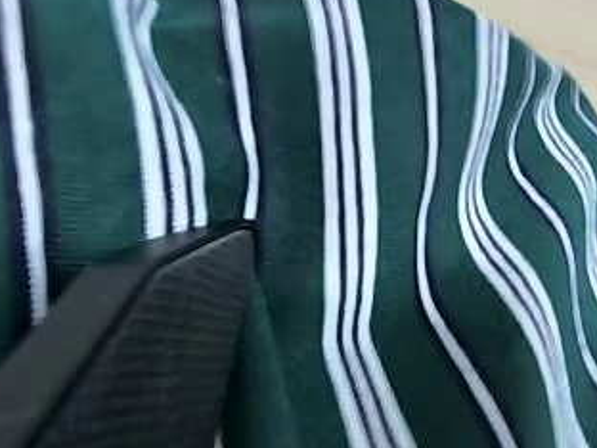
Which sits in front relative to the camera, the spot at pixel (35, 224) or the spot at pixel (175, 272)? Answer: the spot at pixel (175, 272)
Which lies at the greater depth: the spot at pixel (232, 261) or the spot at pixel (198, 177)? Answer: the spot at pixel (198, 177)
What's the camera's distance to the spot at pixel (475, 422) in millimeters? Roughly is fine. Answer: about 104 mm
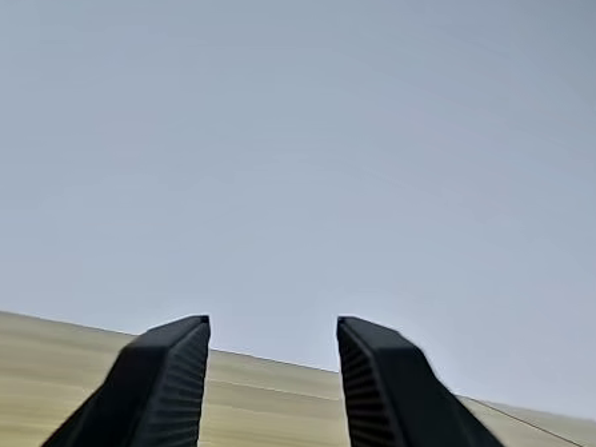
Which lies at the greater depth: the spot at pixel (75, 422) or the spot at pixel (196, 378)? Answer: the spot at pixel (196, 378)
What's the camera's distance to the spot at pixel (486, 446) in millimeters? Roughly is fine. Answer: about 58 mm
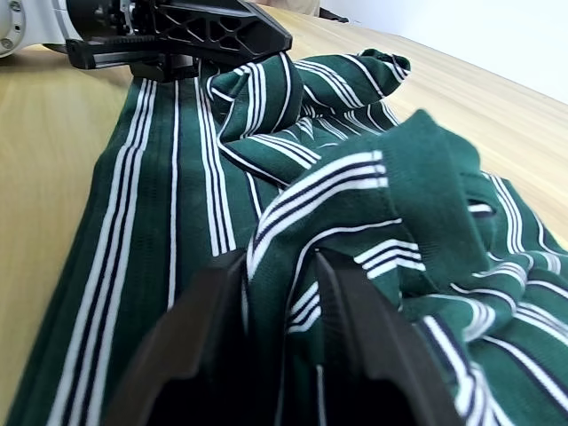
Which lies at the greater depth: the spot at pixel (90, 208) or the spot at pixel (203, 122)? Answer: the spot at pixel (203, 122)
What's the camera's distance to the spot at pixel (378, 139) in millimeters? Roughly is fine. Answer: about 96 mm
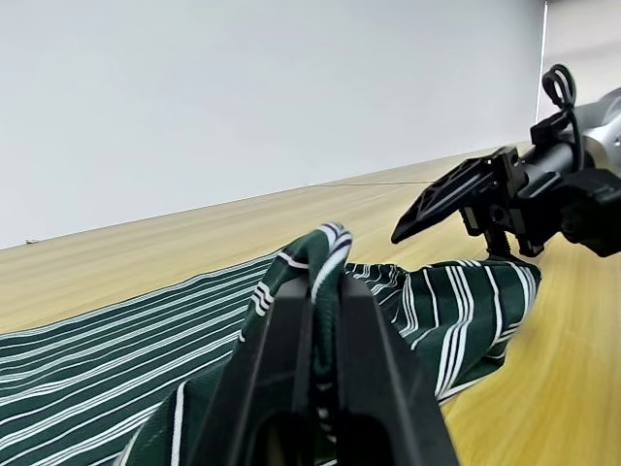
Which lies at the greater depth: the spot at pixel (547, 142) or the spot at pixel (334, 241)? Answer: the spot at pixel (547, 142)
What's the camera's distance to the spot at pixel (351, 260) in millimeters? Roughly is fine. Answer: about 374 mm
